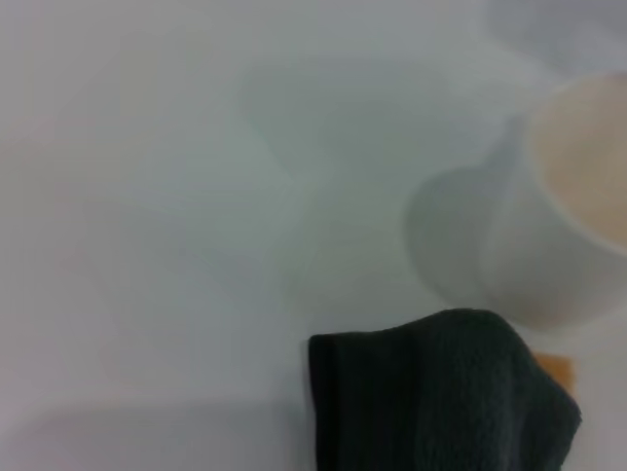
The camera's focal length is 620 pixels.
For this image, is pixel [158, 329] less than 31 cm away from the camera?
yes
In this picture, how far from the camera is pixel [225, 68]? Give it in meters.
0.289 m
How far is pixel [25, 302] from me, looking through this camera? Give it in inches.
9.0 in
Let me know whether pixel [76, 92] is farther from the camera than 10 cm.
yes
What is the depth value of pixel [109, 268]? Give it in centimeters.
23.8 cm
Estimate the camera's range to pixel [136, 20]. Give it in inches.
11.7 in
